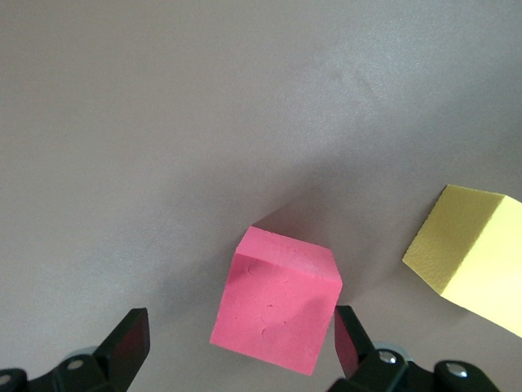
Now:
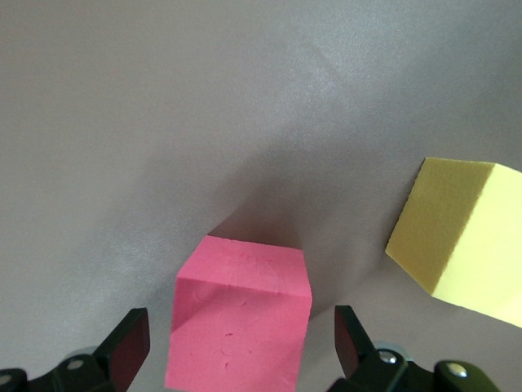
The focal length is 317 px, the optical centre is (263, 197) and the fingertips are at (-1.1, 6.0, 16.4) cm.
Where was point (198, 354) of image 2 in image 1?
[242, 319]
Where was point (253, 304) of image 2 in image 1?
[293, 282]
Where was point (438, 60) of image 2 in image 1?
[468, 104]
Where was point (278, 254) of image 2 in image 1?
[312, 249]
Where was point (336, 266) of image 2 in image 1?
[358, 267]
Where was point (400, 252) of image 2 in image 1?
[415, 261]
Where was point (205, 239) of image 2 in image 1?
[251, 229]
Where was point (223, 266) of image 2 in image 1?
[269, 251]
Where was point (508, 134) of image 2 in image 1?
[521, 173]
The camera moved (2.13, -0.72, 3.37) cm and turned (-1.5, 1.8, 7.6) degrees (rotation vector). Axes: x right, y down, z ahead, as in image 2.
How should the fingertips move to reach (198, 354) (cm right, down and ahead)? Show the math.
Same point in image 1: (242, 319)
Lens distortion: small
Corrected for the turn = (242, 319) rotated by (1.5, -1.8, -7.6) degrees = (248, 312)
Disparity in x = 248 - 198 = 50 px
Pixels from centre = 248 - 263 = -15 px
Depth = (focal length · move right - pixels from centre · move ahead) / disparity = (317 · 2.13 - (-15) · 3.37) / 50 = (675.21 - (-50.55)) / 50 = 725.76 / 50 = 14.5 cm
Right of the camera = (x - centre x) · depth / focal length = (198 - 263) · 14.5 / 317 = -3.0 cm
Down from the camera = (y - centre y) · depth / focal length = (354 - 197) · 14.5 / 317 = 7.2 cm
From the fingertips = (right, down, depth) - fingertips = (-3.0, 7.2, 14.5) - (-1.1, 6.0, 16.4) = (-1.9, 1.2, -1.9) cm
If I closed now, would that point be between the fingertips? maybe
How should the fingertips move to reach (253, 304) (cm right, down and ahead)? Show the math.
Same point in image 1: (293, 282)
Lens distortion: small
Corrected for the turn = (293, 282) rotated by (1.5, -1.8, -7.6) degrees = (293, 269)
Disparity in x = 293 - 253 = 40 px
Pixels from centre = 293 - 263 = 30 px
Depth = (focal length · move right - pixels from centre · move ahead) / disparity = (317 · 2.13 - 30 · 3.37) / 40 = (675.21 - 101.1) / 40 = 574.11 / 40 = 14.4 cm
Right of the camera = (x - centre x) · depth / focal length = (253 - 263) · 14.4 / 317 = -0.5 cm
Down from the camera = (y - centre y) · depth / focal length = (304 - 197) · 14.4 / 317 = 4.9 cm
From the fingertips = (right, down, depth) - fingertips = (-0.5, 4.9, 14.4) - (-1.1, 6.0, 16.4) = (0.6, -1.1, -2.0) cm
If I closed now, would that point be between the fingertips? maybe
